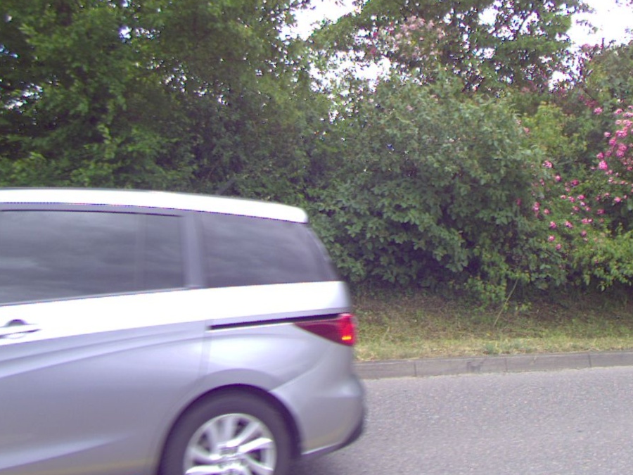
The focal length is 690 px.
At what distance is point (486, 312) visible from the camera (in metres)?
9.44

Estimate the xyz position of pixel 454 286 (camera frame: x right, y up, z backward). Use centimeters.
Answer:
(199, -68, -1000)

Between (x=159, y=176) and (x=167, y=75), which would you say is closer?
(x=159, y=176)

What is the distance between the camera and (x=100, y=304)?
10.5ft

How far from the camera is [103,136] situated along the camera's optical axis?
7331 mm

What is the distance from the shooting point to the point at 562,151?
967 centimetres

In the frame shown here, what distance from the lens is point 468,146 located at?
8.13 meters

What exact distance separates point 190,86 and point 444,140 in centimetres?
342

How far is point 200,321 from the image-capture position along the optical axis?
10.9 feet

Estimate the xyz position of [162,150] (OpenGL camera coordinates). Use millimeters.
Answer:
(-2165, 1171, -9658)

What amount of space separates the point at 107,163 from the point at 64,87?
3.49 ft

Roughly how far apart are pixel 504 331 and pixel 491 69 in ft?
13.5

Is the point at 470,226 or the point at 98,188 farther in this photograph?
the point at 470,226

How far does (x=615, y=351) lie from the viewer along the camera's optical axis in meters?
7.41

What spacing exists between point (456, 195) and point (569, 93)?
368cm

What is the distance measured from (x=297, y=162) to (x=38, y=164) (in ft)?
12.3

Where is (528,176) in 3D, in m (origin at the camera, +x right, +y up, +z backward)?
(2.76, 0.77, -9.02)

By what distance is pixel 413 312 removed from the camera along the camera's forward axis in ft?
12.4

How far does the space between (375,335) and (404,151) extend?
497cm

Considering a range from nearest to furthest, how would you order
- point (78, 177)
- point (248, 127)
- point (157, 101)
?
1. point (78, 177)
2. point (157, 101)
3. point (248, 127)

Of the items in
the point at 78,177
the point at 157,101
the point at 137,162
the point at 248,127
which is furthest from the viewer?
the point at 248,127

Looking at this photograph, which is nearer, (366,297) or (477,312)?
(366,297)

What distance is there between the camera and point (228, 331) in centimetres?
334
